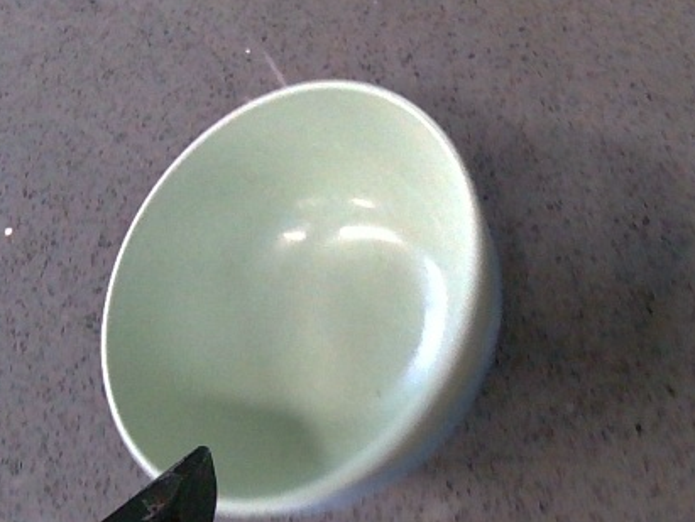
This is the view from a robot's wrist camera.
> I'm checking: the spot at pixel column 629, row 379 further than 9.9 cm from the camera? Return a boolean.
True
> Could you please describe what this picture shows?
A glossy pale green bowl sits on a speckled grey surface, with a dark gripper tip visible at the lower left edge.
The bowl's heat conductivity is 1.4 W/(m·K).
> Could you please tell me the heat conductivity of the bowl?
The bowl's heat conductivity is 1.4 W/(m·K).
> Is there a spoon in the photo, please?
No, there isn't.
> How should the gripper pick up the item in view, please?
Please grip it gently by the rim, as it may be breakable.
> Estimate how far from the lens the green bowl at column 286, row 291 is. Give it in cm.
28.0
